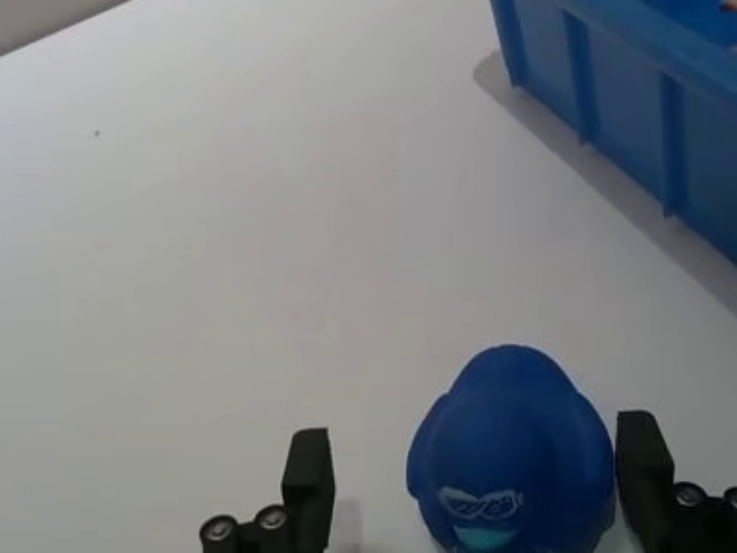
From the look of it, the blue toy @ (507, 465) is 15.0 cm from the camera.
The spot at pixel (115, 130) is at a depth of 31.4 cm.
The range offset of the spot at pixel (58, 391) beyond the spot at pixel (697, 428) is 4.8 cm.
The range from the camera to the spot at pixel (647, 163) is 22.4 cm.
The camera's distance to the spot at pixel (525, 188) comes out to 24.9 cm.
